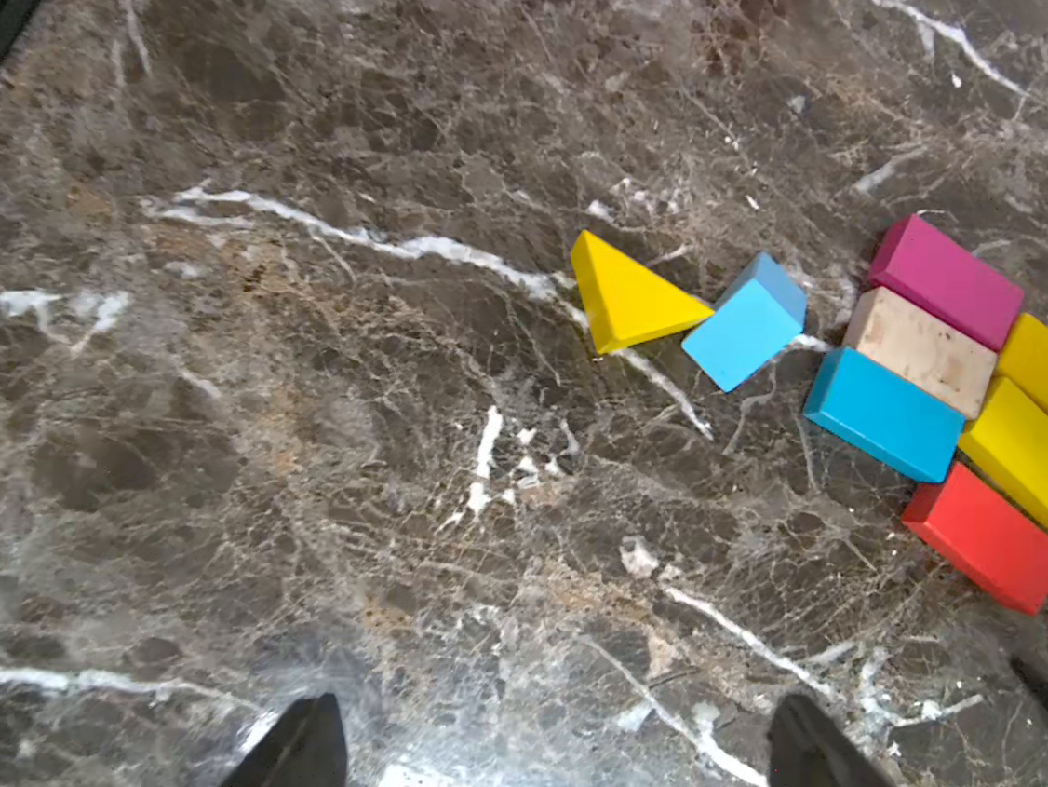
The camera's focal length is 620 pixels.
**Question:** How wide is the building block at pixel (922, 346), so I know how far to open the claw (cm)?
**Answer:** 2.9 centimetres

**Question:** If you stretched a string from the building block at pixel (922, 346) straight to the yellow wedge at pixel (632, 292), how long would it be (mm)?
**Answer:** 132 millimetres

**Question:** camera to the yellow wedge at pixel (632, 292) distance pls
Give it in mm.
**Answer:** 231 millimetres

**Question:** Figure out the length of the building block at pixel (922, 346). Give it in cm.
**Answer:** 6.6 centimetres

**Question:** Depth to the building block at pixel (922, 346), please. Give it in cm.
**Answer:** 26.3 centimetres

